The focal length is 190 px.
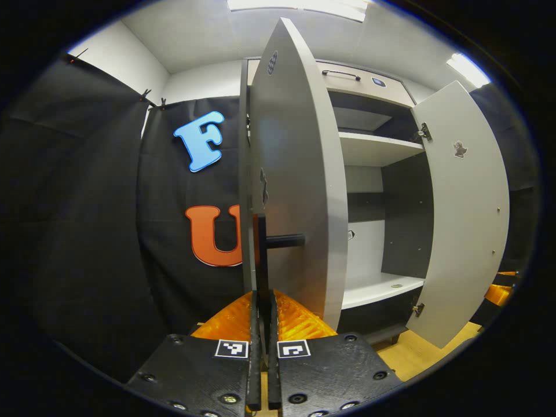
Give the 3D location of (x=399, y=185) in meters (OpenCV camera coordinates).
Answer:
(0.438, -0.094, 0.560)

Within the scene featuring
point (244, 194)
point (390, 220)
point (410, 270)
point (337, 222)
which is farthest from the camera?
point (390, 220)

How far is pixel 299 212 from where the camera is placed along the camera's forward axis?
0.145m

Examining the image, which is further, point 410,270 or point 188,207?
point 188,207

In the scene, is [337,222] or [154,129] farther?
[154,129]

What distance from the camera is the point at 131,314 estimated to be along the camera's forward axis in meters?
0.451

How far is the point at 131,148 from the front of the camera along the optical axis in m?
0.593

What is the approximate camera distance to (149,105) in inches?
26.95

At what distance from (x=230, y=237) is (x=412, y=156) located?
775 millimetres

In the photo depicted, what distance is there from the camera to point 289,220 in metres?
0.162

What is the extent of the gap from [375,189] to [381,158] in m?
0.179

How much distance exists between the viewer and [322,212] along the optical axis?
11.4 centimetres

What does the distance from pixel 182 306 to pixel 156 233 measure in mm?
426

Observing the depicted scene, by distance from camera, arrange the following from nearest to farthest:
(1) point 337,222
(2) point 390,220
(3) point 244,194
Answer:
(1) point 337,222 → (3) point 244,194 → (2) point 390,220

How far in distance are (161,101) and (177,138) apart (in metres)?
0.368

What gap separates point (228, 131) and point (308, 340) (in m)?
0.914

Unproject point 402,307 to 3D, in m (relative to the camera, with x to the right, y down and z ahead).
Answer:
(0.458, 0.400, 0.465)

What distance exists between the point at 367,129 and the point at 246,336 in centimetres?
77.8

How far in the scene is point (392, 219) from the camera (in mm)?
625

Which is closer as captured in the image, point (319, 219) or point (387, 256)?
point (319, 219)

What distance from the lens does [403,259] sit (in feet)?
1.750

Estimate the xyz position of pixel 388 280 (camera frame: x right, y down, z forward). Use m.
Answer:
(0.392, 0.281, 0.522)

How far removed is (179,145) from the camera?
74.4 centimetres
